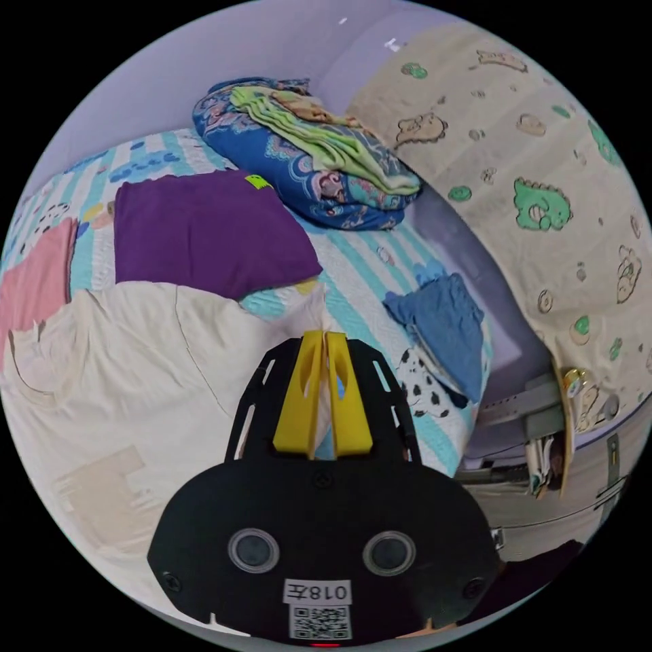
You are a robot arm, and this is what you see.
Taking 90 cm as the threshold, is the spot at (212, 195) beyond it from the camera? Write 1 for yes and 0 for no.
0
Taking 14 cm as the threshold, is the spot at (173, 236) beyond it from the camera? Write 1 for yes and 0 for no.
1
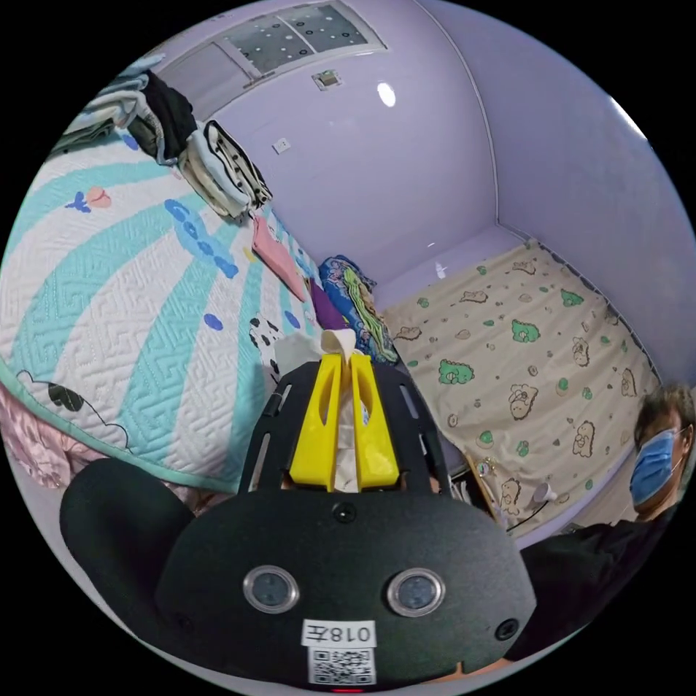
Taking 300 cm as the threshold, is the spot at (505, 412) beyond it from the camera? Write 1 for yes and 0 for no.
0
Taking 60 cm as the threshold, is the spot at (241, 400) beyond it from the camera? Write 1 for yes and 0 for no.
0
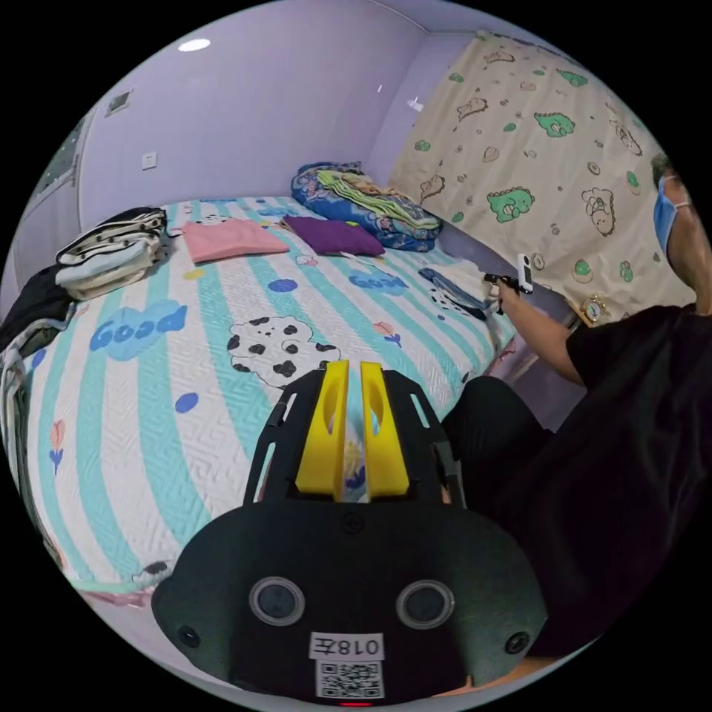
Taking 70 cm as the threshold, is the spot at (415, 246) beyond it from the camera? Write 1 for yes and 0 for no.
1
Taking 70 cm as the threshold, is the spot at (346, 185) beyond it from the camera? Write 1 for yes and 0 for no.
1
